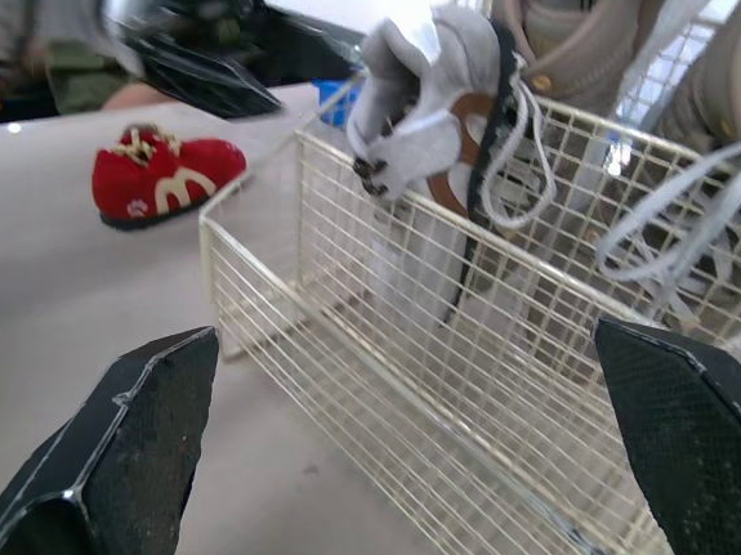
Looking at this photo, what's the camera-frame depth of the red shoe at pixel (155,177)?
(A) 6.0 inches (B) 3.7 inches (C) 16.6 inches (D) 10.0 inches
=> (C)
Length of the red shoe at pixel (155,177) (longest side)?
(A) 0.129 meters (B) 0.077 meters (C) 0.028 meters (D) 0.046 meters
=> (A)
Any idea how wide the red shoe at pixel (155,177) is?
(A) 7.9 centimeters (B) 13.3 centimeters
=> (A)
